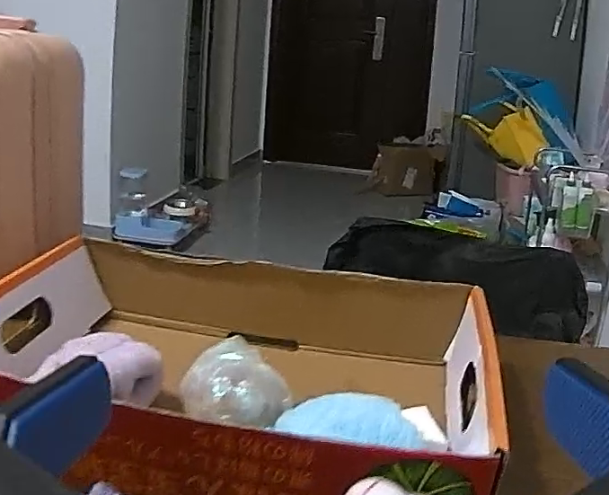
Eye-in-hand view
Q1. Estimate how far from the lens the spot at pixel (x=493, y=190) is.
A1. It's about 2.894 meters away.

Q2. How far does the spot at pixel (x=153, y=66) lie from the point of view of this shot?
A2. Roughly 3.095 meters from the viewpoint.

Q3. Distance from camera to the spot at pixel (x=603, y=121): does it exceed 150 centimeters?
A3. Yes

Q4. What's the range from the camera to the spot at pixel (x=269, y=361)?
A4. Its depth is about 0.510 meters.

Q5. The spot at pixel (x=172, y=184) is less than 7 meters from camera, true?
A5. Yes

